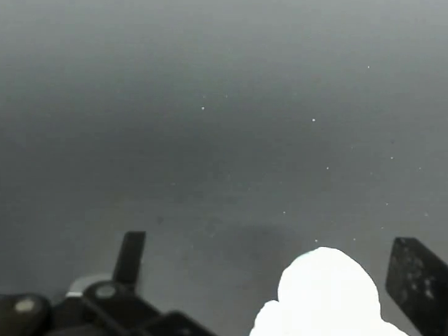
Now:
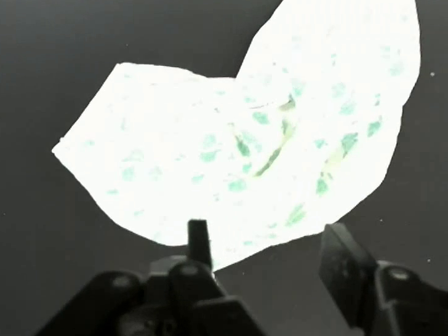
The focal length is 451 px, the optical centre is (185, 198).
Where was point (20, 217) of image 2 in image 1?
[35, 202]
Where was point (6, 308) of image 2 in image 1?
[18, 268]
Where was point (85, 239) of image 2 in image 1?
[81, 219]
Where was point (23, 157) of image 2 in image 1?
[40, 159]
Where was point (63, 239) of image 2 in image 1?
[65, 218]
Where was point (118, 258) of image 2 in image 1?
[103, 233]
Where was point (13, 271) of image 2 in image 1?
[26, 241]
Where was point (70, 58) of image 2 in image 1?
[78, 95]
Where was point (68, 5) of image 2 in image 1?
[79, 62]
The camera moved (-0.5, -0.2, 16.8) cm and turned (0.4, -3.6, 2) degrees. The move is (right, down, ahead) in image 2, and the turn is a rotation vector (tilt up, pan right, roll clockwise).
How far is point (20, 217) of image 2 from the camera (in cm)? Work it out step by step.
Same point in image 1: (35, 202)
Lens distortion: small
With the camera's turn undone = (35, 202) rotated by (-0.4, 3.6, -2) degrees = (66, 210)
Shift in x = 66 - 20 = 46 px
Pixels from centre = 66 - 185 = -119 px
Depth = (focal length * move right - pixels from centre * move ahead) / shift = (451 * (-0.5) - (-119) * 16.8) / 46 = (-225.5 - (-1999.2)) / 46 = 1773.7 / 46 = 38.6 cm
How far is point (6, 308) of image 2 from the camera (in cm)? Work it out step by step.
Same point in image 1: (18, 268)
Lens distortion: small
With the camera's turn undone = (18, 268) rotated by (-0.4, 3.6, -2) degrees = (52, 275)
Shift in x = 52 - 6 = 46 px
Pixels from centre = 52 - 185 = -133 px
Depth = (focal length * move right - pixels from centre * move ahead) / shift = (451 * (-0.5) - (-133) * 16.8) / 46 = (-225.5 - (-2234.4)) / 46 = 2008.9 / 46 = 43.7 cm
